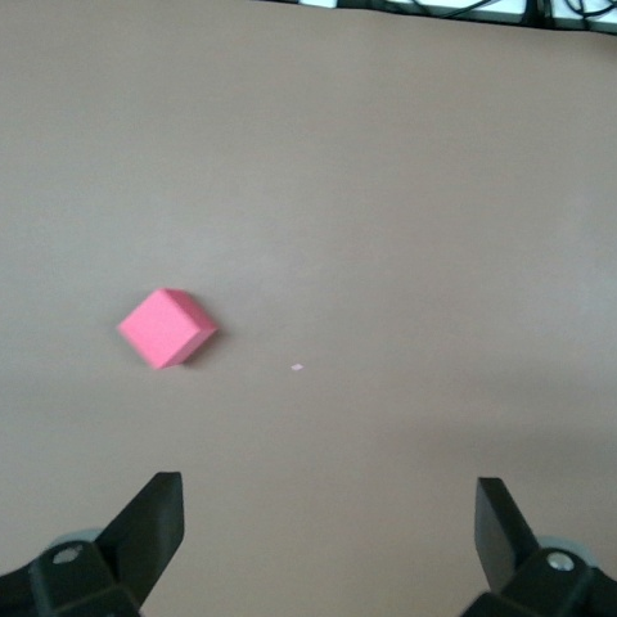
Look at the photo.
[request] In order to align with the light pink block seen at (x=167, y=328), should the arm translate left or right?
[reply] left
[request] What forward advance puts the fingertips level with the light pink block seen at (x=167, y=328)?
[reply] 13.2in
